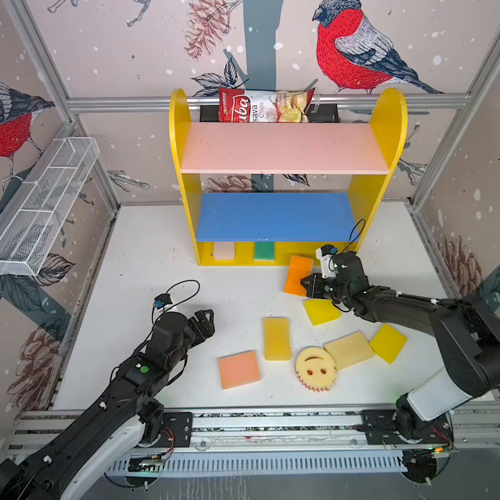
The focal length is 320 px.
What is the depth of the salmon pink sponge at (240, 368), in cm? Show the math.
True span ≈ 10.4 cm
Endpoints: (220, 372), (259, 364)
Apparent span = √((259 - 220)² + (372 - 364)²) = 40 px
Depth = focal length × true span / apparent span = 320 × 10.4 / 40 = 83.2 cm
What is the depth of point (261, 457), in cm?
71.6
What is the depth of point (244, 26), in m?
0.829
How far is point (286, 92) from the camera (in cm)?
86.7
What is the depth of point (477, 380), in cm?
44.9
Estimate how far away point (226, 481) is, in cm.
68.7
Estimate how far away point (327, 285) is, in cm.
82.3
